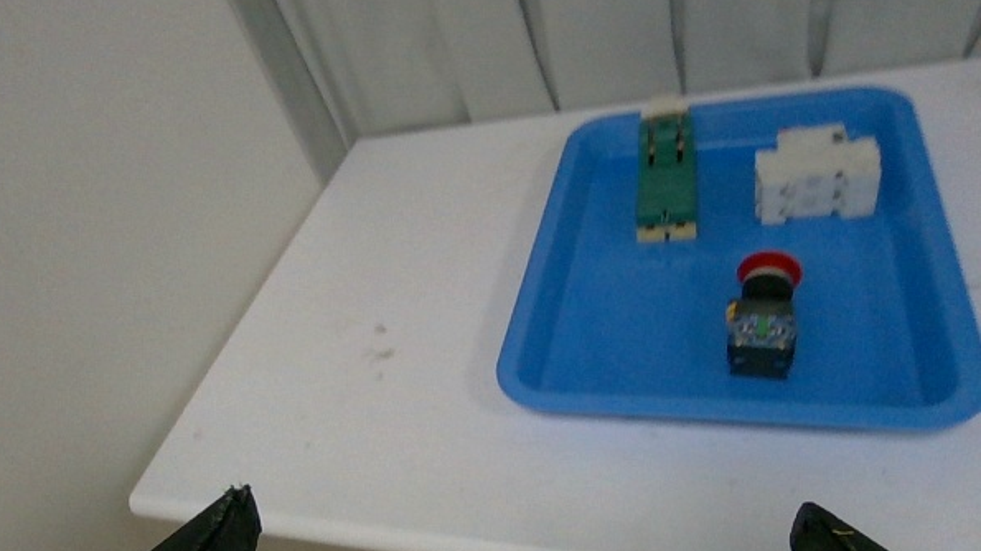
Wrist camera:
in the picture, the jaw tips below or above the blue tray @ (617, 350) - below
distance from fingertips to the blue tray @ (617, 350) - 14.1 inches
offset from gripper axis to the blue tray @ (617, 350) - right by 4.0 inches, then down by 5.8 inches
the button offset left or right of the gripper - right by 6.9 inches
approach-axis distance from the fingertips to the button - 10.6 inches
